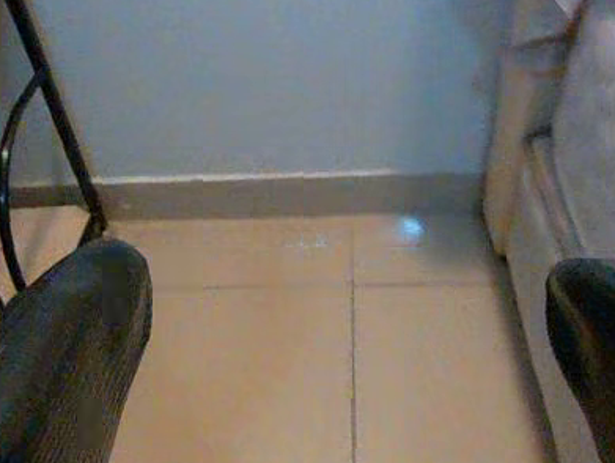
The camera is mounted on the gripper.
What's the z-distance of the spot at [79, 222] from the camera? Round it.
46 inches
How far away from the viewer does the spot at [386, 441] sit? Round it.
34 inches
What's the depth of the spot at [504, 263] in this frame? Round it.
42 inches
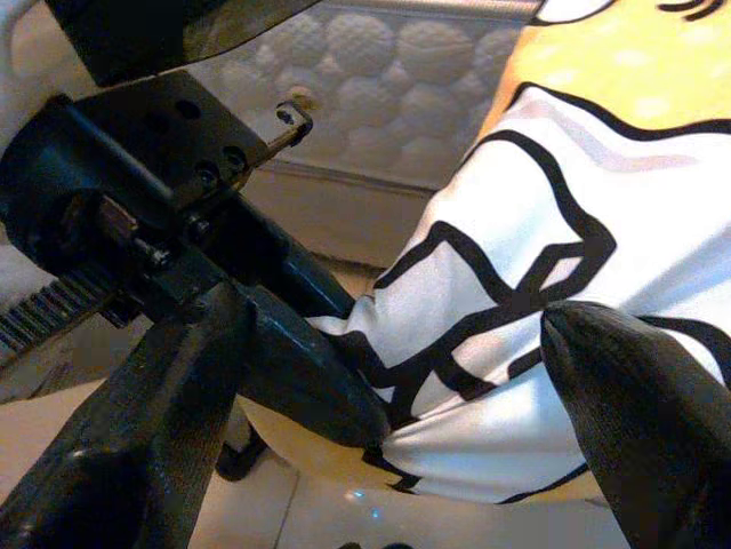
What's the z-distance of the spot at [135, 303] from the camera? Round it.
5 inches
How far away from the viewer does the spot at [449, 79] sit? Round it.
18 inches
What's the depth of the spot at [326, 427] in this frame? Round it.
5 inches
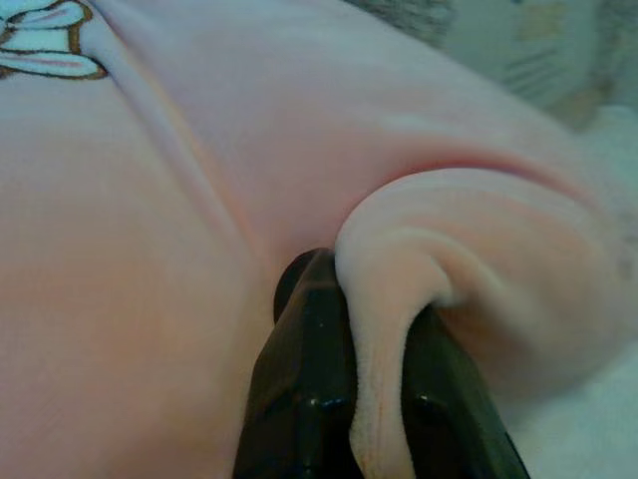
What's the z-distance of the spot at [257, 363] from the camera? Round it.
3 inches
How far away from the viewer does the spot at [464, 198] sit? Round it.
3 inches
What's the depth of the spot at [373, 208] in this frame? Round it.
3 inches
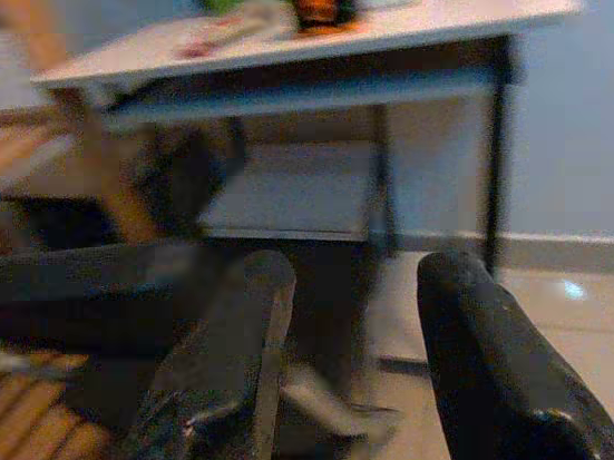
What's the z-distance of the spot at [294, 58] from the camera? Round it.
19 inches
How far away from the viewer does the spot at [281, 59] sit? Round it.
19 inches
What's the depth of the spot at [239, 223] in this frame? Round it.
35 inches
